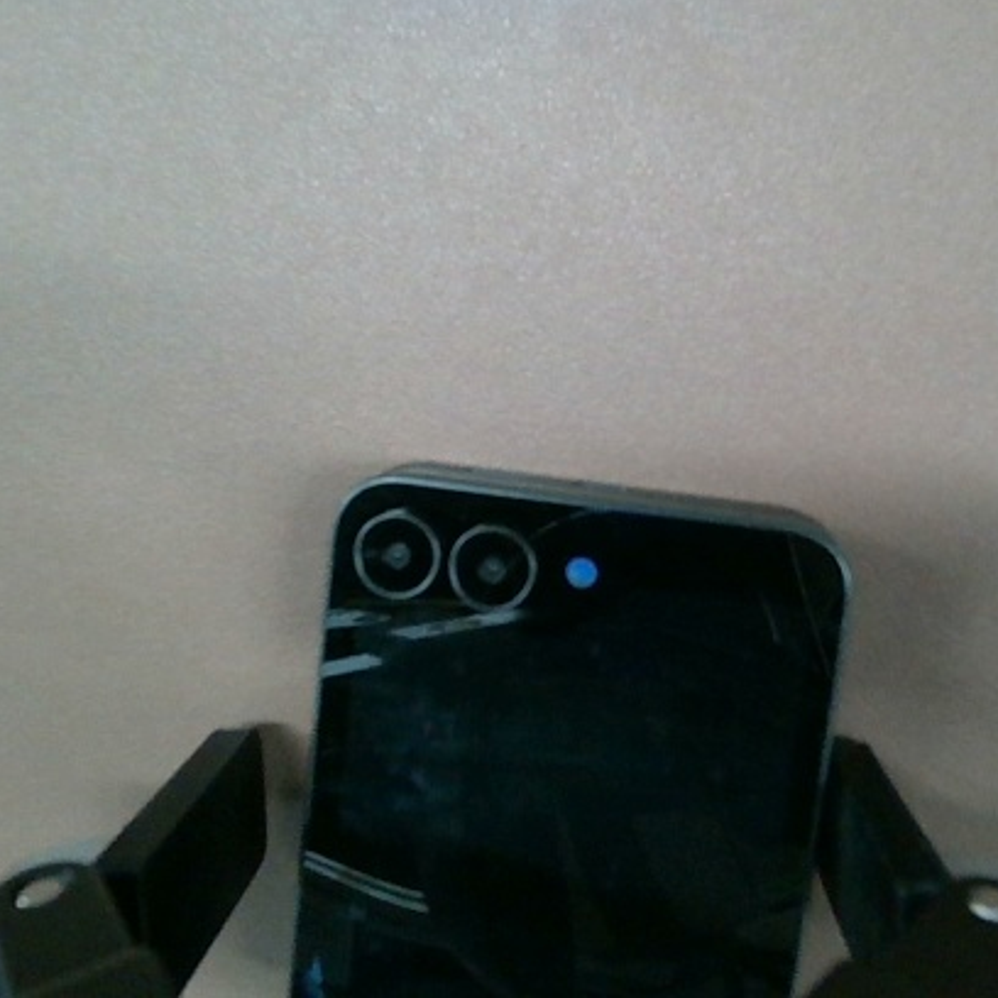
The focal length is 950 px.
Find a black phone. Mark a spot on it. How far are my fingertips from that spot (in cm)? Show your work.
Where the fingertips would meet: pixel (550, 759), depth ≈ 16.4 cm
Black phone: pixel (576, 678), depth ≈ 12.7 cm
Ahead = object depth - fingertip depth = 12.7 - 16.4 = -3.7 cm
Right of the fingertips ≈ 0.6 cm
Down from the fingertips ≈ -2.4 cm
Distance = √(ahead² + right² + down²) = √((-3.7)² + 0.6² + (-2.4)²) = 4.5 cm
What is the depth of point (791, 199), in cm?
13.8
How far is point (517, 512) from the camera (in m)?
0.126
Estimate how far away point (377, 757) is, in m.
0.130
